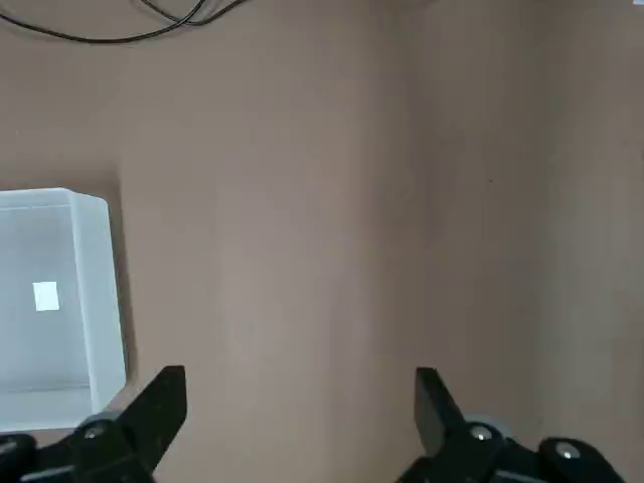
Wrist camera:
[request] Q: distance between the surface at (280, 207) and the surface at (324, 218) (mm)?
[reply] 71
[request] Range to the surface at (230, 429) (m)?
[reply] 0.630
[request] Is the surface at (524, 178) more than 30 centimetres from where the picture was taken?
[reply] Yes.
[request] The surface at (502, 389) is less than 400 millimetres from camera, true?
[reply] No.
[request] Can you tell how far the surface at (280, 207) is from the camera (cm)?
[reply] 60.7
